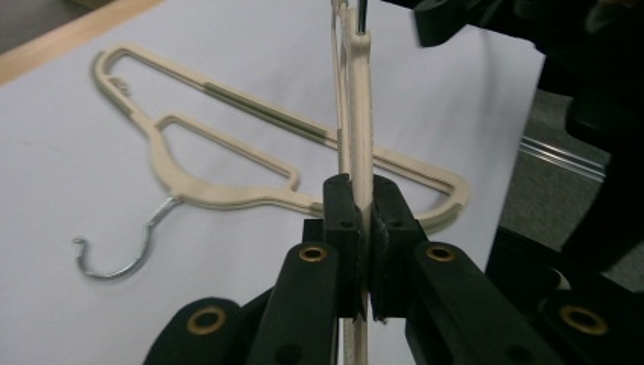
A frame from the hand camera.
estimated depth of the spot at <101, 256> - 24 cm
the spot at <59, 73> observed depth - 36 cm
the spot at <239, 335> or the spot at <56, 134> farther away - the spot at <56, 134>
